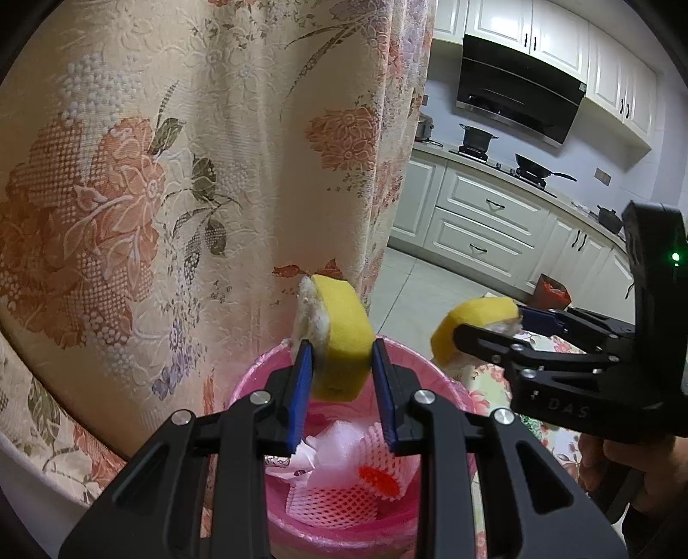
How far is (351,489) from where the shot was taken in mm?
249

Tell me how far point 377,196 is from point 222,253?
0.31 meters

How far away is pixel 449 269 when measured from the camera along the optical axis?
179.2 centimetres

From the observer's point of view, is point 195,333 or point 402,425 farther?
point 195,333

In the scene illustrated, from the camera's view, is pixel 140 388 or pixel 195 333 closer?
pixel 140 388

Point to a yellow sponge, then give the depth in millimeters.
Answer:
(340, 336), 116 millimeters

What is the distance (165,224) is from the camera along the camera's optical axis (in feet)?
0.37

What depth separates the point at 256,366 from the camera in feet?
0.81

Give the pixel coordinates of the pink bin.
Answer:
(431, 370)

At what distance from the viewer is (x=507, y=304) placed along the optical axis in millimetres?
175

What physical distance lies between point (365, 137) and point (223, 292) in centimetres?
18.9

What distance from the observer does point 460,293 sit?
1.61 m

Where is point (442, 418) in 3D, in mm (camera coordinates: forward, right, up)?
(65, 29, -39)

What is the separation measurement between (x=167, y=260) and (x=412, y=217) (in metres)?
1.76

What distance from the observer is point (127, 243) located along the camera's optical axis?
0.08m

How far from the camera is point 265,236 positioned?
227 mm

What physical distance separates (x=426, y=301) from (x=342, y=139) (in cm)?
139.4

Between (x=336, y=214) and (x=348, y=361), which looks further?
(x=336, y=214)

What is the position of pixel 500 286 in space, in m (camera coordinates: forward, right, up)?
(1.650, 1.127, -0.020)
